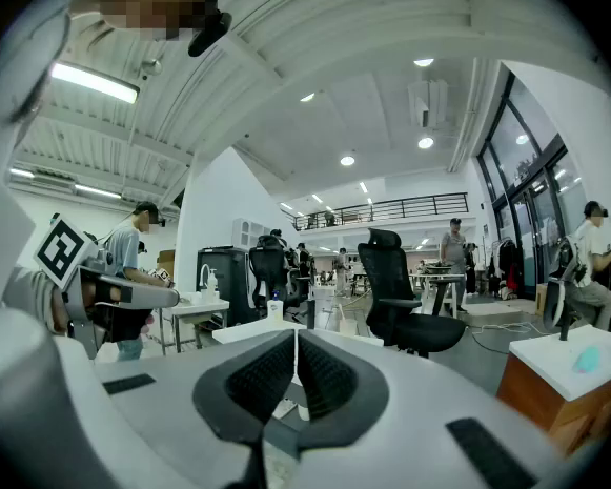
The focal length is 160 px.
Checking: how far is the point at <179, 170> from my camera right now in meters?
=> 2.18 m
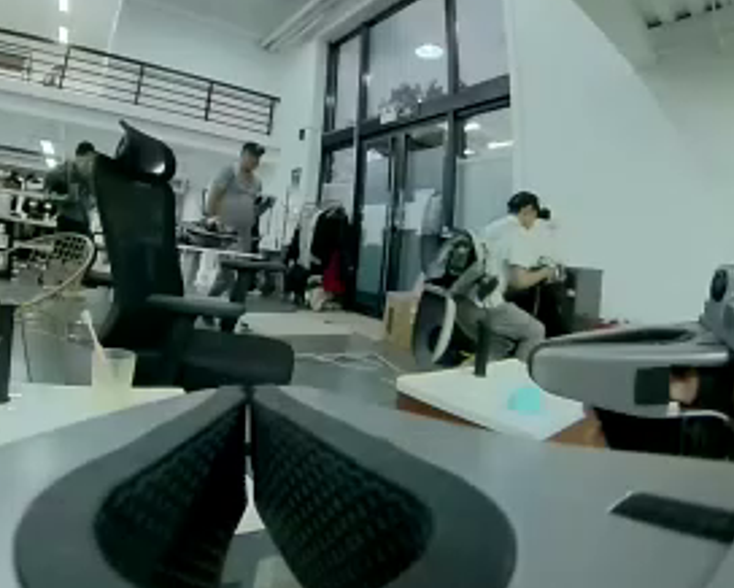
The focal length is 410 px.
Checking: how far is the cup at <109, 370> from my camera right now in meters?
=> 0.61 m
